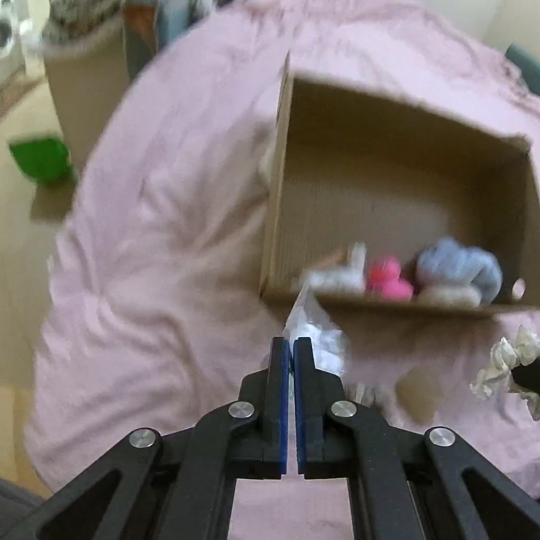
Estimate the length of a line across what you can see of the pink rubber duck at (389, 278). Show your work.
Physical size: about 3.9 cm
Edges: (389, 300), (391, 256)
Size in pixels = sqrt((391 - 389)^2 + (300 - 256)^2) = 44 px
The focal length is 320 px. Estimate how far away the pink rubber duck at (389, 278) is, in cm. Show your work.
Depth = focal length * physical size / size in pixels = 320 * 3.9 / 44 = 28.4 cm
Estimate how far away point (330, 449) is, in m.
0.068
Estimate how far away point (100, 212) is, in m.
0.302
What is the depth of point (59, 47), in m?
0.492
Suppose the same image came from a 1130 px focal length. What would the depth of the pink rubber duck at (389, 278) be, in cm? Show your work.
Depth = focal length * physical size / size in pixels = 1130 * 3.9 / 44 = 100.2 cm
